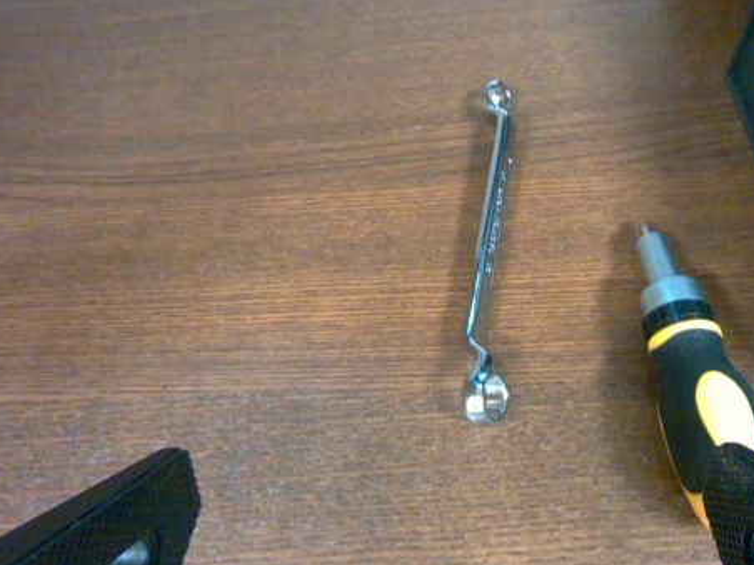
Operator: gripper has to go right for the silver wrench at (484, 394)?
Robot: yes
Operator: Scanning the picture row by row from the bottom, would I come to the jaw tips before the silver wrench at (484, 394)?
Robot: Yes.
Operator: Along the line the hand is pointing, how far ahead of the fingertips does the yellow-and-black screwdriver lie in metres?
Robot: The axial distance from the jaws to the yellow-and-black screwdriver is 0.055m.
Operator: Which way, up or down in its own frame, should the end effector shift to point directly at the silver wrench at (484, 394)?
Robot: For pointing at the silver wrench at (484, 394), the required vertical shift in the gripper frame is down.
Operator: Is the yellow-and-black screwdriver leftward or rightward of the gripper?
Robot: The side of the gripper that the yellow-and-black screwdriver is on is the right.
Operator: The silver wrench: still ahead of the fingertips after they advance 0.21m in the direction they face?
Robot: no
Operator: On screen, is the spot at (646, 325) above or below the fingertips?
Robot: The spot at (646, 325) appears above the fingertips in the image.
